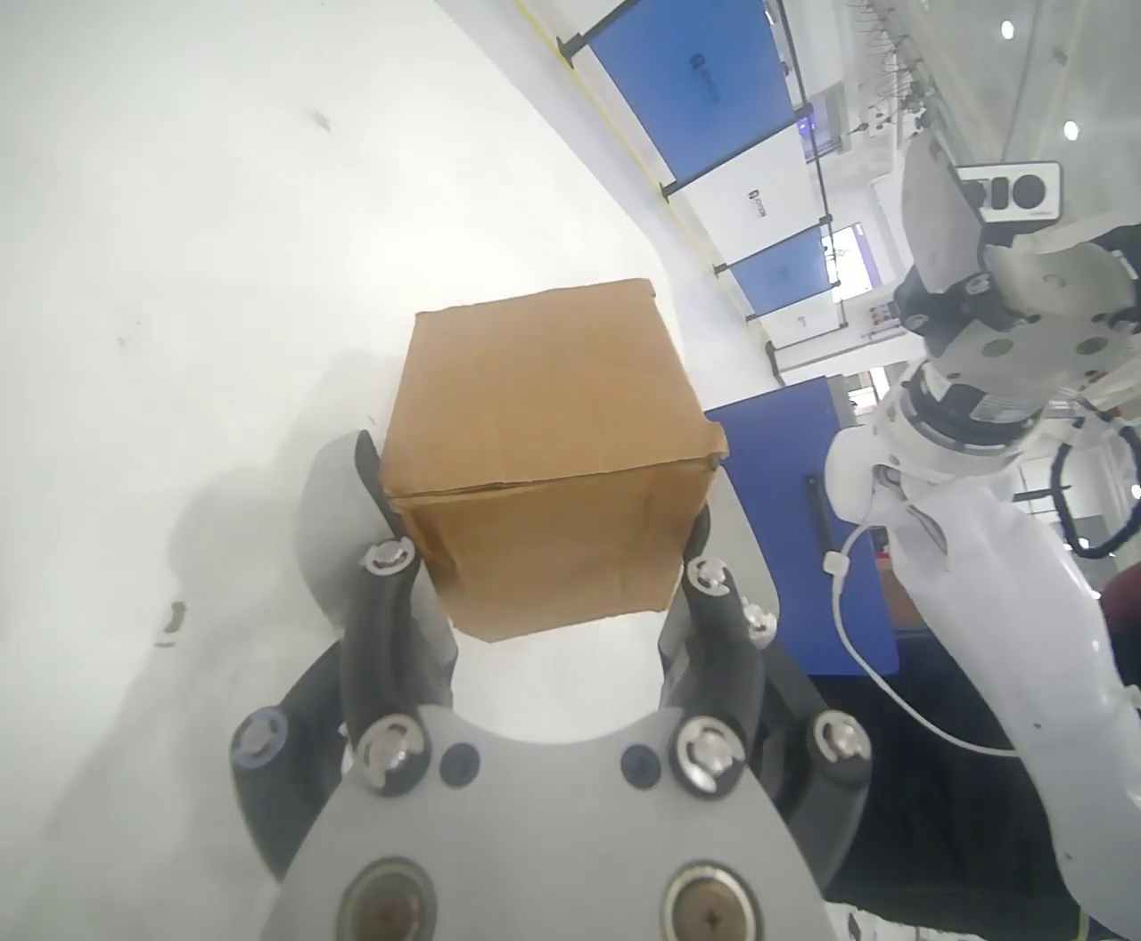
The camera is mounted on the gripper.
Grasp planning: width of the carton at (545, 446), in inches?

~3.0 in

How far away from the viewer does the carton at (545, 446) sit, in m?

~0.097 m

